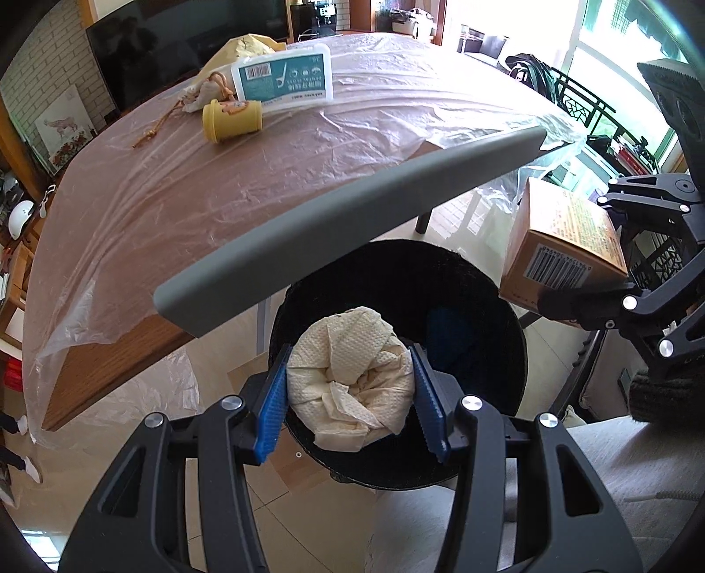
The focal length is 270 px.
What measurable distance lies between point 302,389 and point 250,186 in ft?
0.376

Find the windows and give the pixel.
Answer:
(617, 57)

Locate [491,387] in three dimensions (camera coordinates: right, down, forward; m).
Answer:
(0.141, 0.099, 0.232)

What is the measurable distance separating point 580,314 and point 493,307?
162 mm

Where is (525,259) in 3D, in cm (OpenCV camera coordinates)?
(7.8, -1.3, 10.2)

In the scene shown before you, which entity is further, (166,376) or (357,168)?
(166,376)

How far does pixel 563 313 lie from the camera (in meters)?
0.097

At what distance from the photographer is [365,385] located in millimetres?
101

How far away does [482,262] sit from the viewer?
1055 millimetres

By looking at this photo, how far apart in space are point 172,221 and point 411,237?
1.047m

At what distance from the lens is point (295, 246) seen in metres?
0.109

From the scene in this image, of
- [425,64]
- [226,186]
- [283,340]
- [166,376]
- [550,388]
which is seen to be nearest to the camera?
[226,186]

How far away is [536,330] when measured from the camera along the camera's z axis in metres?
0.875

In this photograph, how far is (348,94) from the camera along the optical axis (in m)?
0.197

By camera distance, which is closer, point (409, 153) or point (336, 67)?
point (409, 153)

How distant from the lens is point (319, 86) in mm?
174

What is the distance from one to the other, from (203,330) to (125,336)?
0.049 metres

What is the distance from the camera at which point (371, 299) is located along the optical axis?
310 mm
